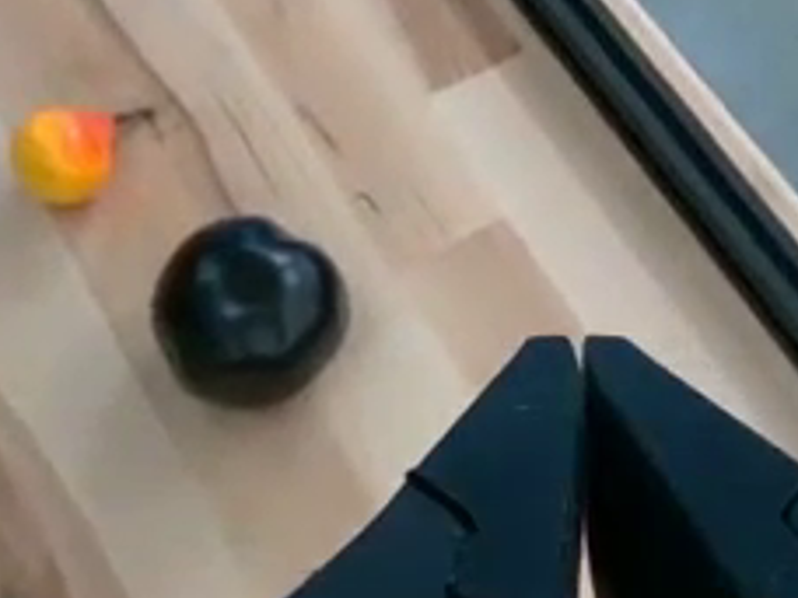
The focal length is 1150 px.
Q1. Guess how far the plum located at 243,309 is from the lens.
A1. 32.8 centimetres

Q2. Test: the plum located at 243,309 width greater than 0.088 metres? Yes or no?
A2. no

